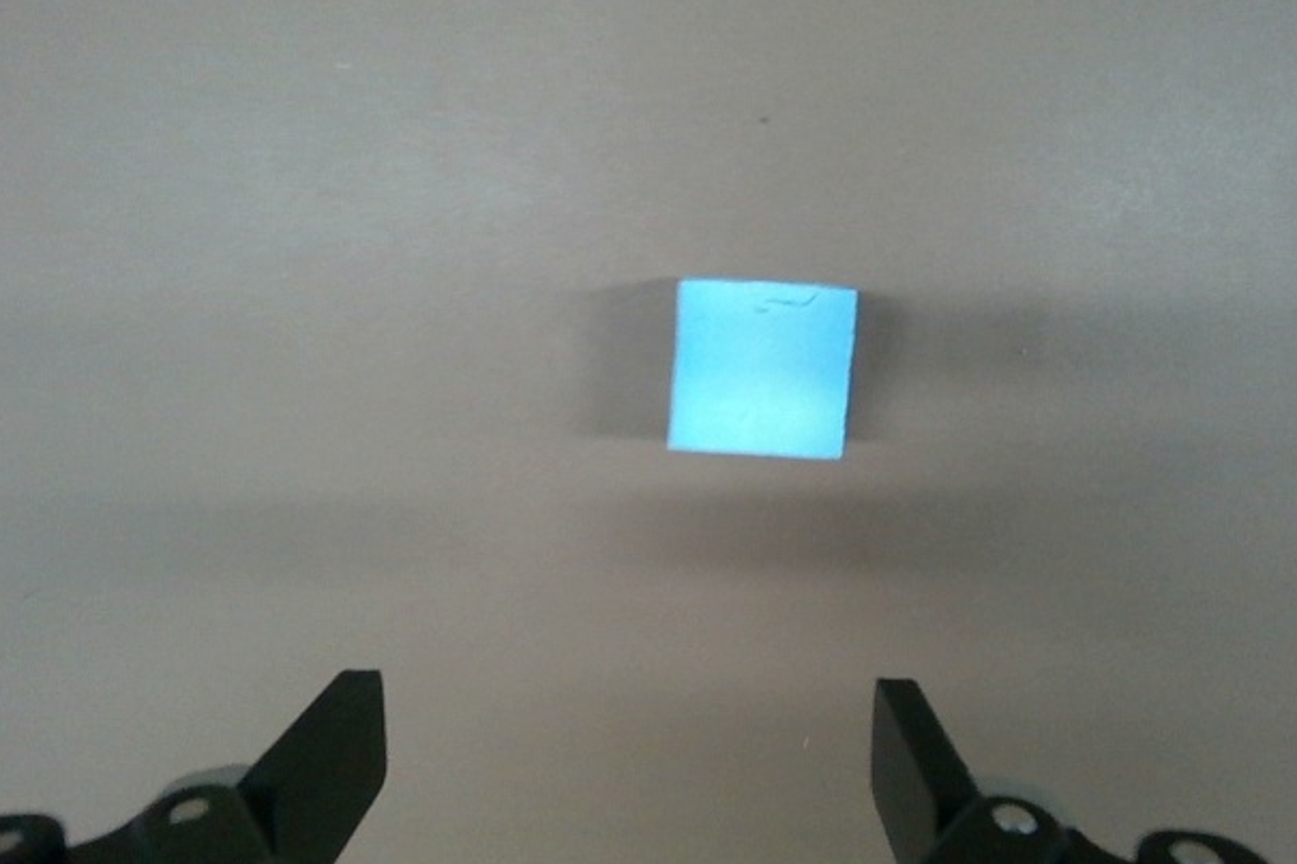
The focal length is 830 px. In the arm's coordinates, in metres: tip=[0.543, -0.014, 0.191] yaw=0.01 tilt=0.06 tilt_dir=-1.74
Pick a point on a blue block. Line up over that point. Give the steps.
Blue block: at (766, 365)
Where the gripper would land: (662, 493)
Gap right in the image ≈ 0.039 m
Gap up in the image ≈ 0.059 m
Image right, in the arm's axes = (cos(yaw), sin(yaw)) = (cos(0.01), sin(0.01)) = (1.000, 0.010)
Image up, in the arm's axes = (-sin(yaw), cos(yaw)) = (-0.010, 1.000)
Move = gap right × image right + gap up × image up = 0.039 × (1.000, 0.010) + 0.059 × (-0.010, 1.000) = (0.038, 0.059) m
Target = tip + move = (0.543, -0.014) + (0.038, 0.059) = (0.581, 0.045) m
Distance to move = √(0.038² + 0.059²) = 0.070 m
Lined up before moving (within 0.02 m)? 0.070 ≥ 0.02, so no
